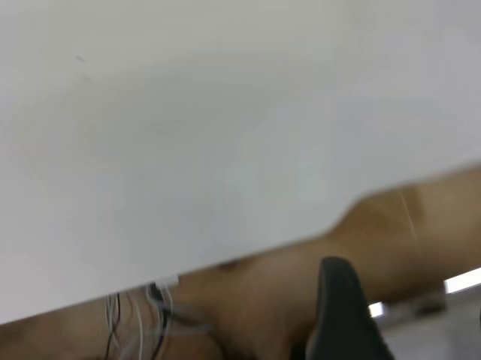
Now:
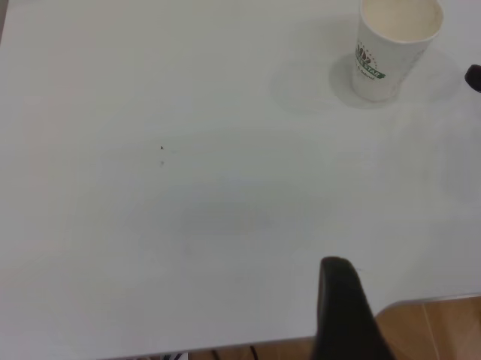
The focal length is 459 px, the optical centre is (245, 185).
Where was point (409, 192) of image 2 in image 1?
[370, 78]
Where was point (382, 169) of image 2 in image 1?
[340, 55]
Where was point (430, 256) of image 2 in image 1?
[396, 145]
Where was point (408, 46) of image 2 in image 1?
out of view
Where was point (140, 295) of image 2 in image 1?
[100, 234]
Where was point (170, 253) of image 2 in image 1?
[123, 185]
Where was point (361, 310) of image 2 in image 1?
on the gripper
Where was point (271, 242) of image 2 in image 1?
[230, 157]
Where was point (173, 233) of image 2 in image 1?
[122, 163]
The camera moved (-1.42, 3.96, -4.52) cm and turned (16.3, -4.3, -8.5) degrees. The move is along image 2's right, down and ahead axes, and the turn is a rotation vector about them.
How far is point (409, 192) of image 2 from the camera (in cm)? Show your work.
Match in image 1: (370, 78)
Lens distortion: small
Without the rotation = (370, 78) rotated by (-16.3, 4.3, 8.5) degrees = (410, 231)
Parallax in y = 231 - 192 = 39 px
Pixels from centre = 231 - 185 = 46 px
Depth = (focal length * move down - pixels from centre * move ahead) / parallax = (459 * 3.96 - 46 * (-4.52)) / 39 = (1817.64 - (-207.92)) / 39 = 2025.56 / 39 = 51.9 cm
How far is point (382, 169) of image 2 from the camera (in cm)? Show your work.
Match in image 1: (340, 55)
Lens distortion: small
Without the rotation = (340, 55) rotated by (-16.3, 4.3, 8.5) degrees = (381, 205)
Parallax in y = 205 - 169 = 36 px
Pixels from centre = 205 - 185 = 20 px
Depth = (focal length * move down - pixels from centre * move ahead) / parallax = (459 * 3.96 - 20 * (-4.52)) / 36 = (1817.64 - (-90.4)) / 36 = 1908.04 / 36 = 53.0 cm
